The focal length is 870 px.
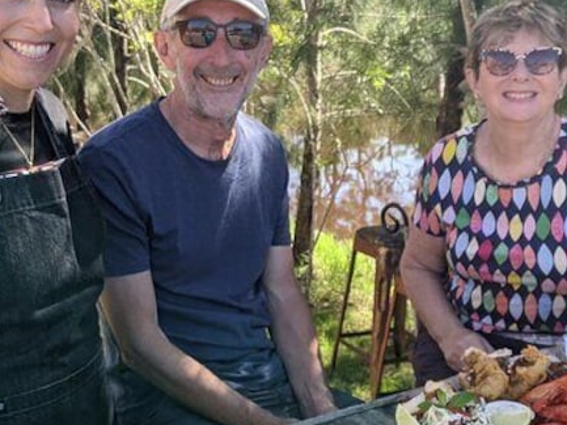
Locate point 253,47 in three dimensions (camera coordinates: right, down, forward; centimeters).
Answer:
(-8, -44, 232)

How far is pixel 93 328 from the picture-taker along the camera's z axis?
1828 millimetres

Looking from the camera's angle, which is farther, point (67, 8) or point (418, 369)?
point (418, 369)

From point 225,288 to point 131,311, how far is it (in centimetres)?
26

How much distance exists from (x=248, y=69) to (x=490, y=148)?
27.4 inches

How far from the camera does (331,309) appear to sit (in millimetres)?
5867

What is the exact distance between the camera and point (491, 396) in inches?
62.2

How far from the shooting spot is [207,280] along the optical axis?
2279mm

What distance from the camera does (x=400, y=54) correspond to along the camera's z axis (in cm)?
569

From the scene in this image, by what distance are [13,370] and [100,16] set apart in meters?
5.46

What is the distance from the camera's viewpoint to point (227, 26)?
227cm

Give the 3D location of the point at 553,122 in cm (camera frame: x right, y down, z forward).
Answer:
(73, -24, 231)

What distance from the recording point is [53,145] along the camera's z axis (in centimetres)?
184

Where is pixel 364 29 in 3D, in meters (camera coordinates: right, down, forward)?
(0.57, -1.29, 6.11)

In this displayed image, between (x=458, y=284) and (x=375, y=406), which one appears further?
(x=458, y=284)

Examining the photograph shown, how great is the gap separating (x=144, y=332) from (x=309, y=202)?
4105 mm

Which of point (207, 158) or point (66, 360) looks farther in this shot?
point (207, 158)

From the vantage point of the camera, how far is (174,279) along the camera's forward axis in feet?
7.38

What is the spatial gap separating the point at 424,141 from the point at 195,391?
4529 mm

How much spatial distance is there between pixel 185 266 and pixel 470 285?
77 centimetres

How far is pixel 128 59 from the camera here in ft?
24.2
